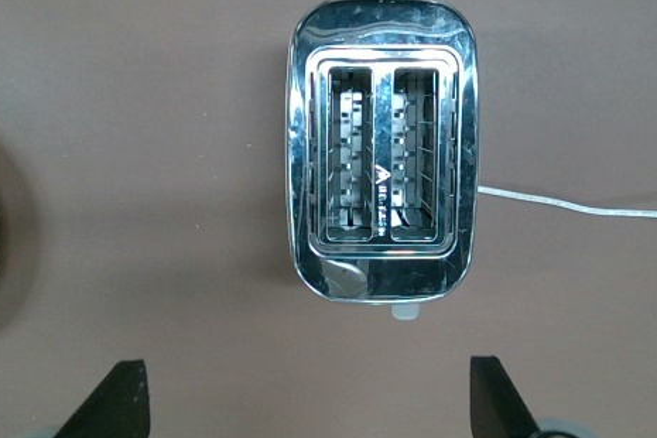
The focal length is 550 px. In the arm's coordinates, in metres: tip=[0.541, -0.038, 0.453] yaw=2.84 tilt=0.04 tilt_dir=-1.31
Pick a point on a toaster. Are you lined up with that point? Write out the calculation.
Toaster: pixel (382, 167)
Spot straight below the gripper: (337, 210)
Gap right in the picture ≈ 0.036 m
Gap up in the picture ≈ 0.038 m
Picture right, in the arm's axes = (cos(yaw), sin(yaw)) = (cos(2.84), sin(2.84)) = (-0.955, 0.297)
Picture up, in the arm's axes = (-sin(yaw), cos(yaw)) = (-0.297, -0.955)
Move = gap right × picture right + gap up × picture up = 0.036 × (-0.955, 0.297) + 0.038 × (-0.297, -0.955) = (-0.046, -0.026) m
Goal = tip + move = (0.541, -0.038) + (-0.046, -0.026) = (0.495, -0.064) m
Distance to move = √((-0.046)² + (-0.026)²) = 0.053 m
Lined up (within 0.02 m)? 0.053 ≥ 0.02, so no
